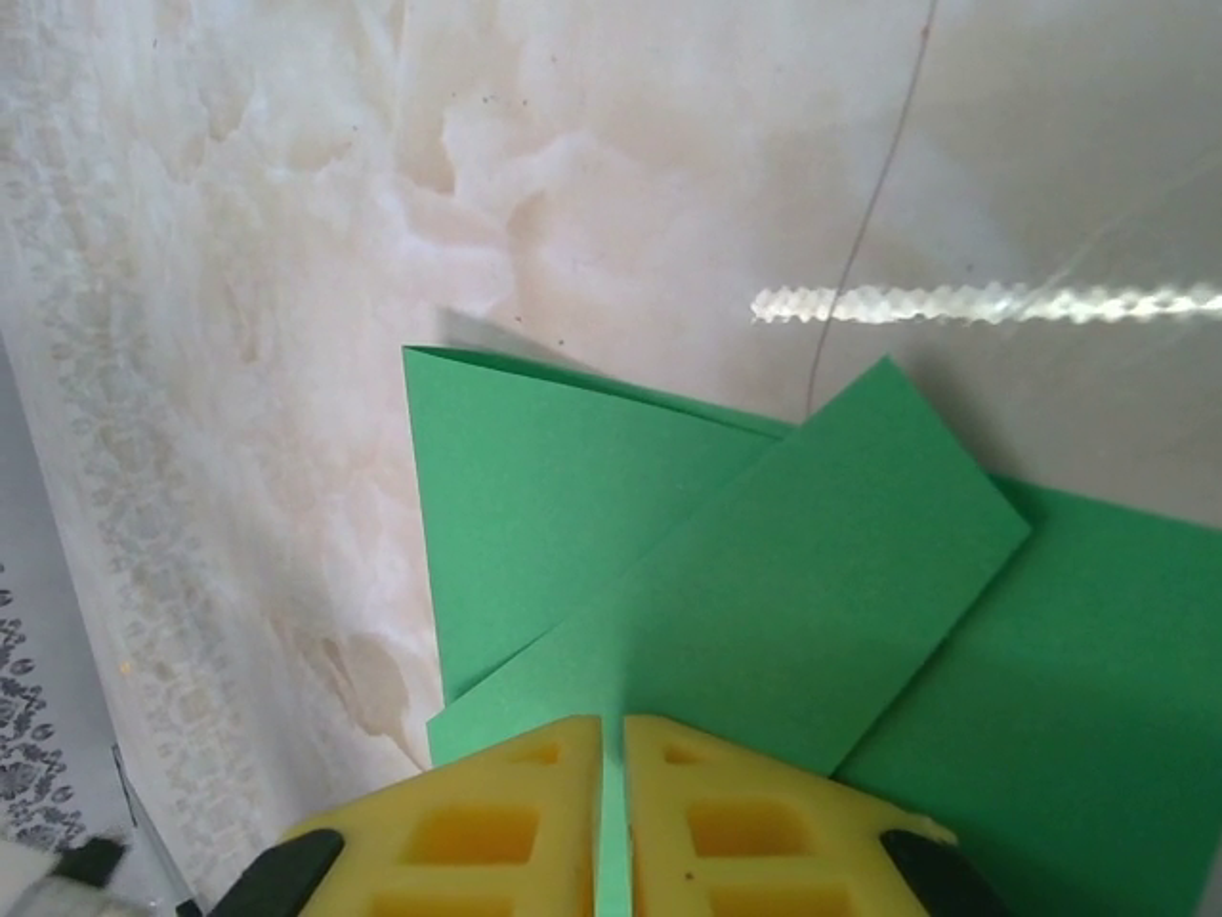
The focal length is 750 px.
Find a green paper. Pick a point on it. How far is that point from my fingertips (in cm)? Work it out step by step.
Where the fingertips would meet: at (616, 750), depth ~ 9.3 cm
Green paper: at (821, 577), depth ~ 6.7 cm
Forward = object depth - fingertip depth = 6.7 - 9.3 = -2.6 cm
Right of the fingertips ~ 1.8 cm
Down from the fingertips ~ -2.5 cm
Straight-line distance = sqrt(forward**2 + right**2 + down**2) = sqrt((-2.6)**2 + 1.8**2 + (-2.5)**2) = 4.0 cm
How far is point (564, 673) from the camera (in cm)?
9.7
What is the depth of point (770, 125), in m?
0.063
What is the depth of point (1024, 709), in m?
0.059
